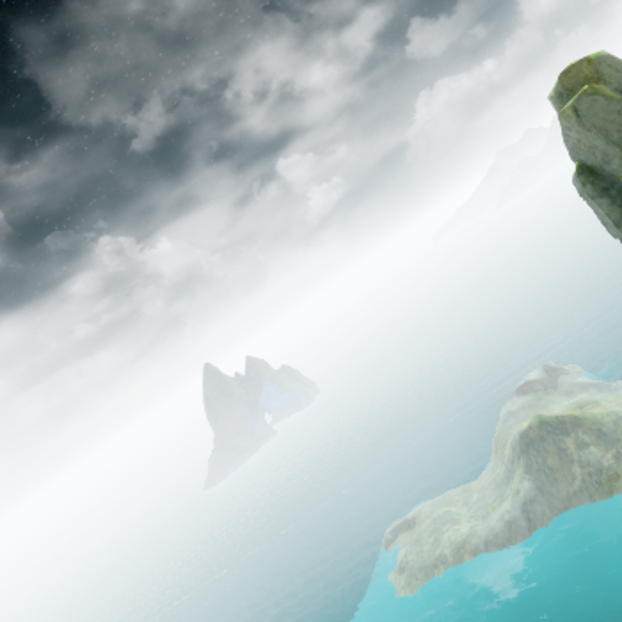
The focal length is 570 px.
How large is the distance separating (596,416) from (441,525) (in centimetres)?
2134

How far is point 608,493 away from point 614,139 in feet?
157

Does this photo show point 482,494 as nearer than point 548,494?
No

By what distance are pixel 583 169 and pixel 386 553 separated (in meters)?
67.2

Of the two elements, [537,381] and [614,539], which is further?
[537,381]

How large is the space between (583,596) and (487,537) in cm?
1075

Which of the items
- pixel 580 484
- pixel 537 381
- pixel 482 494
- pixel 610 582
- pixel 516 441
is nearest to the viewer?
pixel 610 582

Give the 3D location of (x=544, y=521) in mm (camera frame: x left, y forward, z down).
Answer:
(-22492, 58854, 19247)

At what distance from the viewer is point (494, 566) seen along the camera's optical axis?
198 ft

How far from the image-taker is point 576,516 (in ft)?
188

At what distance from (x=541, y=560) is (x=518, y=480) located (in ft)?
26.7

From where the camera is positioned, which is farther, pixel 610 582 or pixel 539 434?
pixel 539 434

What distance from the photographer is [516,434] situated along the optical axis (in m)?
65.5

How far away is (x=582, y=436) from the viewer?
59.4 meters

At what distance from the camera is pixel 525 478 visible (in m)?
61.8

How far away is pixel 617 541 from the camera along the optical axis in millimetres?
53339

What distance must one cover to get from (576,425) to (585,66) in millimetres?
50095

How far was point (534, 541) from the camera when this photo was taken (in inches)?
2299

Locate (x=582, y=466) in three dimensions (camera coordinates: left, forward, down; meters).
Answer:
(-26.15, 58.05, 14.12)

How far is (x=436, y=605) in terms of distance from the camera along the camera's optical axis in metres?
62.2

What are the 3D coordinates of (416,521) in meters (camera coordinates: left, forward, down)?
(-13.05, 75.13, 24.52)

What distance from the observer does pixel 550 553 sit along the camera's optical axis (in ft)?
187

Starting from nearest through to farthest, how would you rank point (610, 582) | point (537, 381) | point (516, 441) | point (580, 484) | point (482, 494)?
point (610, 582), point (580, 484), point (516, 441), point (482, 494), point (537, 381)
